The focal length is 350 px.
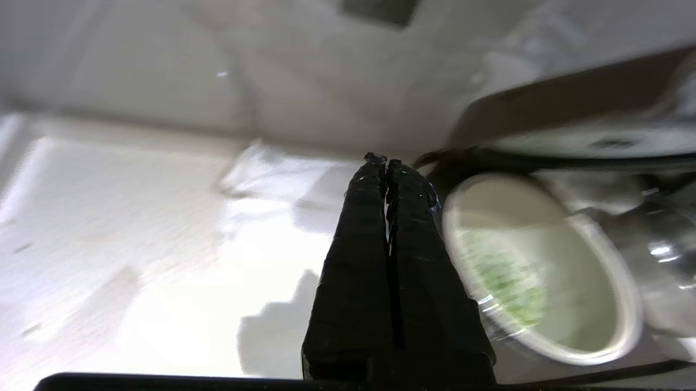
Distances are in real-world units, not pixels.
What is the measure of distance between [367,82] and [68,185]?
0.43m

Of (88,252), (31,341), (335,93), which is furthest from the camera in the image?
(335,93)

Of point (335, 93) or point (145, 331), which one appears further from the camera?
point (335, 93)

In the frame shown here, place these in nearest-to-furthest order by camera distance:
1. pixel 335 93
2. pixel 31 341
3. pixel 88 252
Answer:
pixel 31 341
pixel 88 252
pixel 335 93

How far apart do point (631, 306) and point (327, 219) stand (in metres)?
0.39

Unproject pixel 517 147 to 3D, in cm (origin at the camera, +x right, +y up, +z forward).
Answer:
(18.9, 6.1, 39.3)

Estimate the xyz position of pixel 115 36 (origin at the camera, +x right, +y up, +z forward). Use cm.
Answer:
(-27.8, 19.8, 41.9)

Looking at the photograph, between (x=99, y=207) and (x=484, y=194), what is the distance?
502mm

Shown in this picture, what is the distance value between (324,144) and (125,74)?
29.5 cm

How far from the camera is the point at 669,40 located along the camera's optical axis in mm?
513

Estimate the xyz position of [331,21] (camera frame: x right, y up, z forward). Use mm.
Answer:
(-21, 226, 439)

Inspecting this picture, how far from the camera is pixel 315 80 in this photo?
1.644 feet

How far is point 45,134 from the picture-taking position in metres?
0.49

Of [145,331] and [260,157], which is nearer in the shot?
[145,331]

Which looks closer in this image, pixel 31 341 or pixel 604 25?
pixel 31 341

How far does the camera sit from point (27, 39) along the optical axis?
40.9 centimetres

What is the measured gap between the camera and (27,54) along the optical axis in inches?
16.60

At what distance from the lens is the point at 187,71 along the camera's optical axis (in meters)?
0.47

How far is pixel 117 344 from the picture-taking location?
0.37m

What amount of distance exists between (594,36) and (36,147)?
2.597ft

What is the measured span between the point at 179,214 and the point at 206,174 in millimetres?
80

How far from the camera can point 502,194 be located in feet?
1.56

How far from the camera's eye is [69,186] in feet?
1.52
